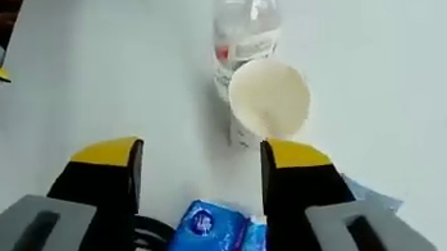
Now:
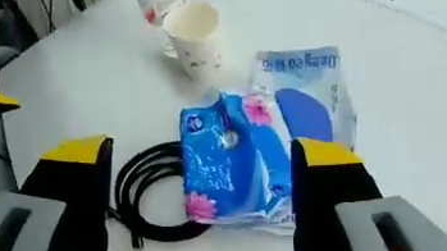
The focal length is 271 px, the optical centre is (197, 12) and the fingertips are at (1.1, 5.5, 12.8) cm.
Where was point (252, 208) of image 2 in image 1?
out of view
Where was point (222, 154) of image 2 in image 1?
out of view
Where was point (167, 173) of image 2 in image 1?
[144, 245]
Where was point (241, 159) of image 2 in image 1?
out of view
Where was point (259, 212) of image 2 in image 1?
out of view
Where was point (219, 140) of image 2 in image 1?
out of view
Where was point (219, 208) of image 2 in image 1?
out of view
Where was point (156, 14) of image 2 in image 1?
[230, 56]
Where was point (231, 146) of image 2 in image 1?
out of view
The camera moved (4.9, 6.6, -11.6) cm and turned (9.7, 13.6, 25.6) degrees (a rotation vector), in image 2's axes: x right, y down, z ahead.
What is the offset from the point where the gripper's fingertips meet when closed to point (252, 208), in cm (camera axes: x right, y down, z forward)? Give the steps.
In image 1: out of view, so can't triangulate
Depth by eye ≈ 16.0 cm
Right of the camera ≈ 4.1 cm
Down from the camera ≈ 14.6 cm
From the fingertips = (right, down, depth) - fingertips = (4.1, 14.6, 16.0) - (1.1, 5.5, 12.8) = (3.0, 9.1, 3.2) cm
Would closing now pinch that exact spot? no
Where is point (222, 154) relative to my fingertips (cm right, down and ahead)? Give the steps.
In image 1: out of view, so can't triangulate
Depth by eye ≈ 22.3 cm
Right of the camera ≈ 2.3 cm
Down from the camera ≈ 13.0 cm
From the fingertips = (right, down, depth) - fingertips = (2.3, 13.0, 22.3) - (1.1, 5.5, 12.8) = (1.2, 7.5, 9.5) cm
Would closing now pinch that exact spot? no
